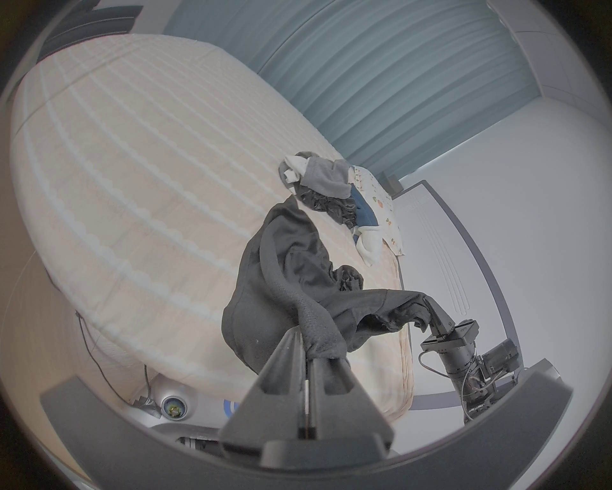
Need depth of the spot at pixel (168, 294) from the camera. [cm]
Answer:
16.8 cm, roughly.
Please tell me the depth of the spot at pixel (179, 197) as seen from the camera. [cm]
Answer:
I'd say 22.6 cm.
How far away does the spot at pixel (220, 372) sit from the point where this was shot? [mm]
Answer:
Estimated at 169 mm.
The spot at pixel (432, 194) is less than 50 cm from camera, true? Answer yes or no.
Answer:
No.
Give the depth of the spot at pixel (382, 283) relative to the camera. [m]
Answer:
0.655 m, roughly.
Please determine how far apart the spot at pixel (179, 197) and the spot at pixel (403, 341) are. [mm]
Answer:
I get 856 mm.
